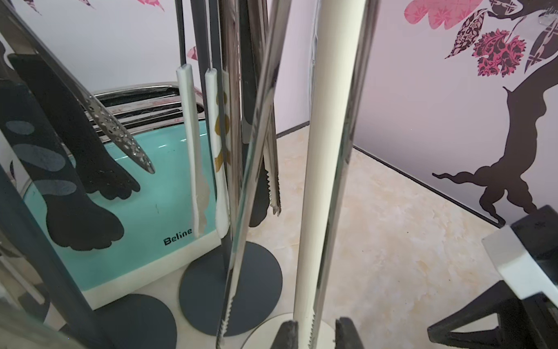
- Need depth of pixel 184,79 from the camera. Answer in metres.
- 0.18 metres
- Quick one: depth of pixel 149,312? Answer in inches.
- 14 inches
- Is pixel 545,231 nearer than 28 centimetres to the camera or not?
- yes
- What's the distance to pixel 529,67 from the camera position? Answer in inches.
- 18 inches
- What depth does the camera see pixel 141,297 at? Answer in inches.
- 15 inches
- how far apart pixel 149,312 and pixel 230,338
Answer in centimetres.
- 11 centimetres
